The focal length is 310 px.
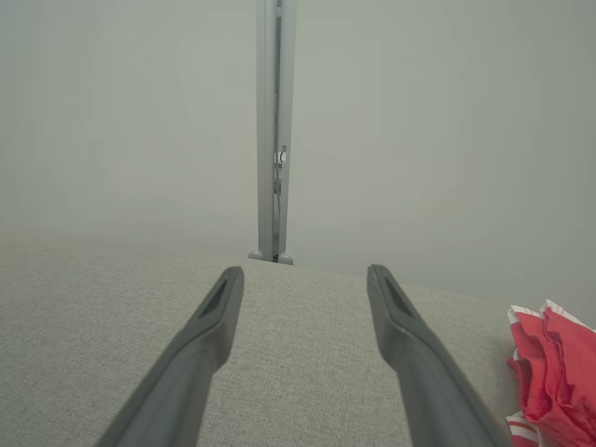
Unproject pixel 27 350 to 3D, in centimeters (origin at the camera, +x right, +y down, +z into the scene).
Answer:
(-23.6, 11.0, 25.3)

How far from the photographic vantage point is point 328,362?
264 millimetres

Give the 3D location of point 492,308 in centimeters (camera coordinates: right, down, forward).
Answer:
(24.7, 10.9, 37.7)

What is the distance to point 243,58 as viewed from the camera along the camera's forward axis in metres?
0.64

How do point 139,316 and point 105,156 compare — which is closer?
point 139,316

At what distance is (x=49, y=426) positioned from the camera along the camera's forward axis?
19.4 centimetres

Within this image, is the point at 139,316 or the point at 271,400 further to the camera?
the point at 139,316

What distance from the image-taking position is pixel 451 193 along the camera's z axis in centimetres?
61.0

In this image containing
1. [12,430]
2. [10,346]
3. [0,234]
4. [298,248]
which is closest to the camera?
[12,430]

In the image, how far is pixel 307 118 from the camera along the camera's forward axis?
647 mm

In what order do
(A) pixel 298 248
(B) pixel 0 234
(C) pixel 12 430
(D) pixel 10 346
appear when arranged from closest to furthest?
(C) pixel 12 430, (D) pixel 10 346, (B) pixel 0 234, (A) pixel 298 248

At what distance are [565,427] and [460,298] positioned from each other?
236 millimetres

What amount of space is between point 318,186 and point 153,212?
0.45m

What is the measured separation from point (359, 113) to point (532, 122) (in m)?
0.30

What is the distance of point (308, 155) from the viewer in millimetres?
671

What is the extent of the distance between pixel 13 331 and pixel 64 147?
720mm

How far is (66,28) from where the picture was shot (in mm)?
712

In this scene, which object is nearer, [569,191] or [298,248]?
[569,191]

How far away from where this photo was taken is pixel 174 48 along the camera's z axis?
664mm

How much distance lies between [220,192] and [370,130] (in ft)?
1.21

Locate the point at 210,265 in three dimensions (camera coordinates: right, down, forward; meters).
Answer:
(-0.125, 0.060, 0.437)

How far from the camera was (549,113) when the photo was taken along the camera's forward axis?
1.718 ft

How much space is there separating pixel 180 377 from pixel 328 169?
2.067 feet
